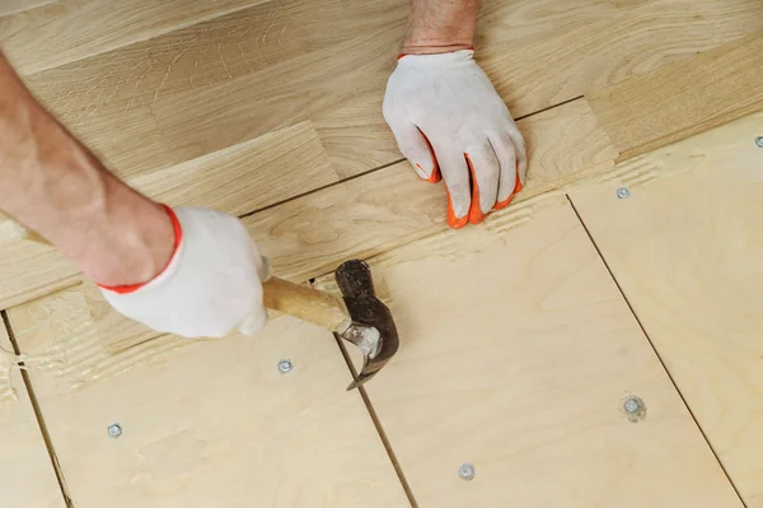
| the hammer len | 32.1 cm |
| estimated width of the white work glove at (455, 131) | 10.2 cm |
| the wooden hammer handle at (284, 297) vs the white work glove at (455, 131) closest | the wooden hammer handle |
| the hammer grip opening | 10.3 cm |
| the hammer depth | 87.7 cm |
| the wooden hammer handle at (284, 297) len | 26.9 cm |
